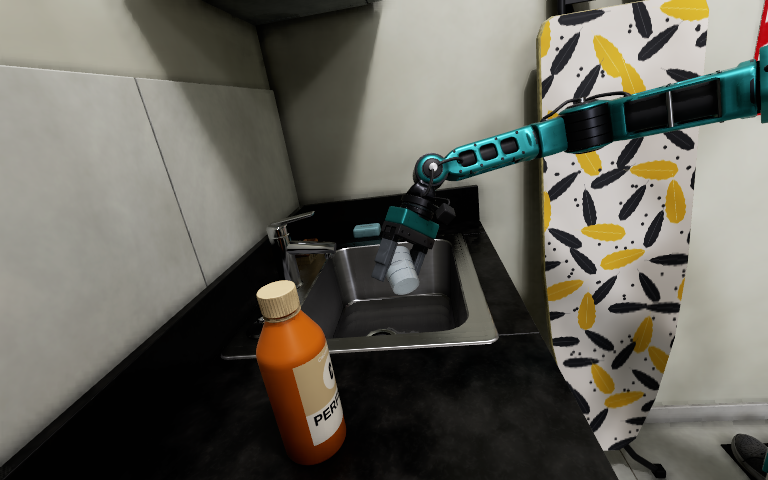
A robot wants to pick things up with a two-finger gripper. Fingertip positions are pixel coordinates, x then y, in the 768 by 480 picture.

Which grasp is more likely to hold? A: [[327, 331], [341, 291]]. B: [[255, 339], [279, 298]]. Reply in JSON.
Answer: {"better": "B", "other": "misses"}

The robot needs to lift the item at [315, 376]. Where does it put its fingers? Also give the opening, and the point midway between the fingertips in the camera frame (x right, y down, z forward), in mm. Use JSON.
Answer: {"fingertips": [[253, 330], [313, 310]], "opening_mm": 60, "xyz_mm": [-99, 79, 355]}

